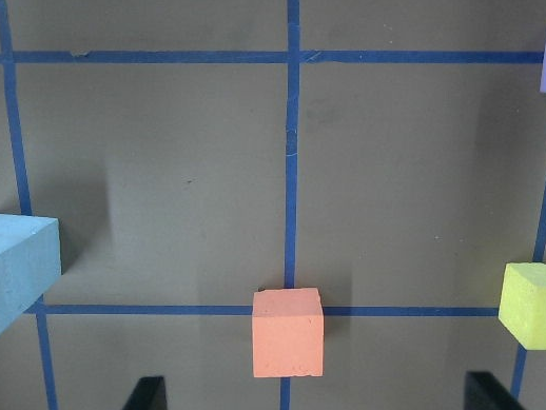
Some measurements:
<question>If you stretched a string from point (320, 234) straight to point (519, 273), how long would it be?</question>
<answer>Somewhere around 0.18 m.</answer>
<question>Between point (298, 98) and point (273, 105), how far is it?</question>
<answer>Around 0.02 m.</answer>
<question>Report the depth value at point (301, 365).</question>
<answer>About 0.43 m from the camera.</answer>
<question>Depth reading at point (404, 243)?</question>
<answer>0.46 m, roughly.</answer>
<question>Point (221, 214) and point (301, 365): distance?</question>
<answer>I'd say 0.15 m.</answer>
